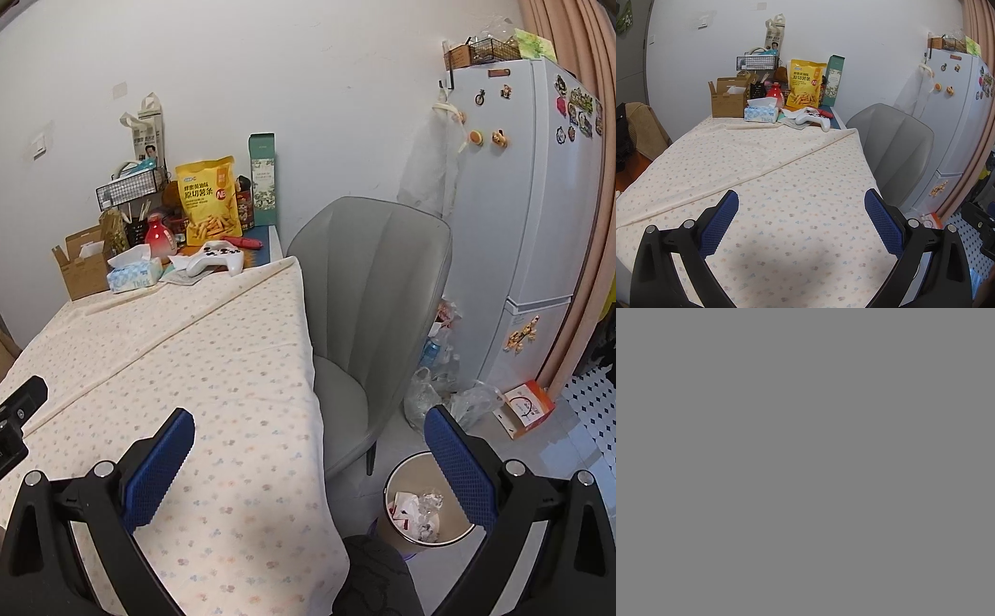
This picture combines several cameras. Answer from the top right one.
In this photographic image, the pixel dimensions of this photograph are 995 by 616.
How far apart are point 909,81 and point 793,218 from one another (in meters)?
1.297

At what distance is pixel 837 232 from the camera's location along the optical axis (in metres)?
0.287

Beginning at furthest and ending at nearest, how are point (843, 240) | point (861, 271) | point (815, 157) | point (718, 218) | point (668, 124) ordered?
point (668, 124)
point (815, 157)
point (843, 240)
point (861, 271)
point (718, 218)

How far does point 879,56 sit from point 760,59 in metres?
0.835

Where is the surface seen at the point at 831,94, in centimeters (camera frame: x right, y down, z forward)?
(18.0, -39.8, 101.0)

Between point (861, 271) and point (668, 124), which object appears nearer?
point (861, 271)

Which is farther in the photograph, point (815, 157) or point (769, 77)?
point (769, 77)

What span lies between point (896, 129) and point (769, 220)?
68.8 cm

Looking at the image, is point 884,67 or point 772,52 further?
point 884,67

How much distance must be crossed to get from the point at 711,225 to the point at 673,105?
5.185 feet

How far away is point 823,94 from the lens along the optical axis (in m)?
0.974

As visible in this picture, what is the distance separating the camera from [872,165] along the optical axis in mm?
761

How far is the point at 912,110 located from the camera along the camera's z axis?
1.063 metres

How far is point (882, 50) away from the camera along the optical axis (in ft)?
2.902

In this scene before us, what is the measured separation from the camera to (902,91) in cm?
103.4

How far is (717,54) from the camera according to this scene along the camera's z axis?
0.860 meters

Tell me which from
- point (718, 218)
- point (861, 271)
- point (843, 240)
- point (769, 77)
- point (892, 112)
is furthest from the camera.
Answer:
point (769, 77)

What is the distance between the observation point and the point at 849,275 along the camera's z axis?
0.686 feet

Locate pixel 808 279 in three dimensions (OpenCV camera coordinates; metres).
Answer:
(0.007, 0.207, 0.201)

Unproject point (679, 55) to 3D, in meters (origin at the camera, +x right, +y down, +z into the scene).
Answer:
(-1.052, -0.806, 0.806)

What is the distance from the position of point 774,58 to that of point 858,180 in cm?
82.8

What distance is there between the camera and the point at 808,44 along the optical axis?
0.881m

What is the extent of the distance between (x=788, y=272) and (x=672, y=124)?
1629 mm
